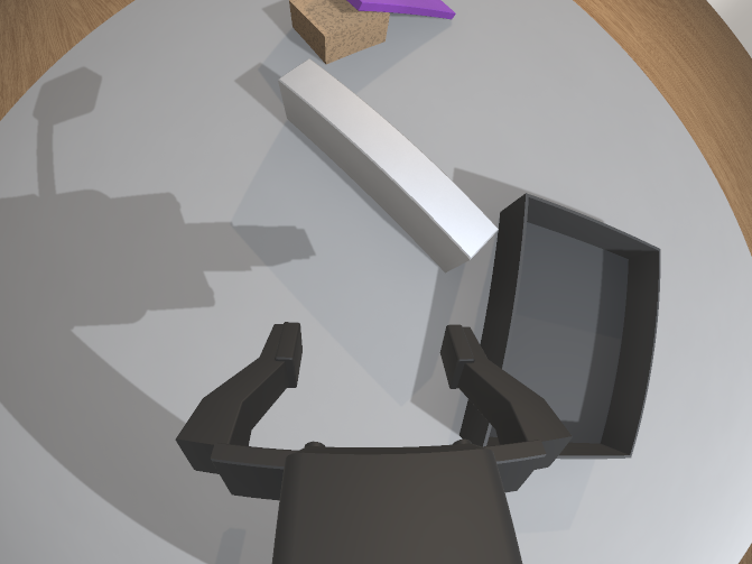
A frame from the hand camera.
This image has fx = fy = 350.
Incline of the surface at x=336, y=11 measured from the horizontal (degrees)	0
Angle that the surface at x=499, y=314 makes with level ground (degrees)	90
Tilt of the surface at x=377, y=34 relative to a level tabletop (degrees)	90
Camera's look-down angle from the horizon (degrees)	81
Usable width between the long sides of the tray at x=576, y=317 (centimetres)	12.4
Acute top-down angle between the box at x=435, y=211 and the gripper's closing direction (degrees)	45
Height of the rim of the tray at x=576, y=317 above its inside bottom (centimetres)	3.6
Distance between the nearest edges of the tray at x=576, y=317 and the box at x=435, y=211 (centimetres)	1.9
